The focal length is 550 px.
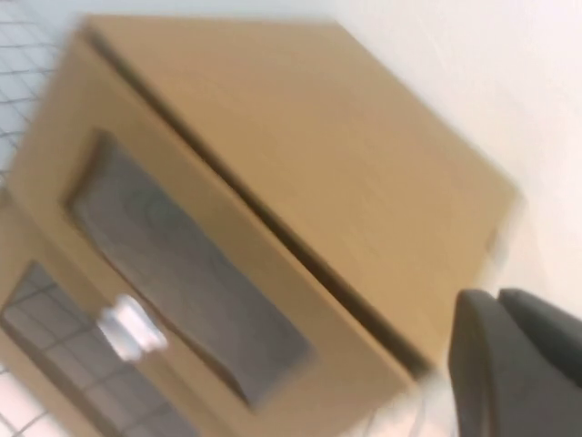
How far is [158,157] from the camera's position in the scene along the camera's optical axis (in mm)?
295

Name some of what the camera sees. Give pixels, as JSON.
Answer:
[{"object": "box", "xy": [300, 182]}]

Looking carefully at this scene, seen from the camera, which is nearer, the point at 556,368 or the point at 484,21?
the point at 556,368

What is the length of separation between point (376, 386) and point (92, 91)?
0.719ft

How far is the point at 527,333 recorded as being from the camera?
3.70 inches

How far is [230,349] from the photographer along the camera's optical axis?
0.325 m

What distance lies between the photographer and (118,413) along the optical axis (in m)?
0.404

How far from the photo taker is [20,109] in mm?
671

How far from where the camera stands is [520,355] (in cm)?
8.6

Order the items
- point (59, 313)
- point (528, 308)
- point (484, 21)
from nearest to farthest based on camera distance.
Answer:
point (528, 308)
point (59, 313)
point (484, 21)

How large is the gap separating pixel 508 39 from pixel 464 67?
0.047 meters

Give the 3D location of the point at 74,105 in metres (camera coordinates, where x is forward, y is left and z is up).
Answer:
(0.308, 0.117, 0.067)

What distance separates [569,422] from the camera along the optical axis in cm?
6.8

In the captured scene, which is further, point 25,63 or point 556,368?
point 25,63

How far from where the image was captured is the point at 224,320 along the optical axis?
0.322 m

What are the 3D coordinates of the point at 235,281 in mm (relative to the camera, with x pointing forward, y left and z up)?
(309, 28, -32)

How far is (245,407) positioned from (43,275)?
16.2 cm

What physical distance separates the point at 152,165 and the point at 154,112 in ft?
0.092
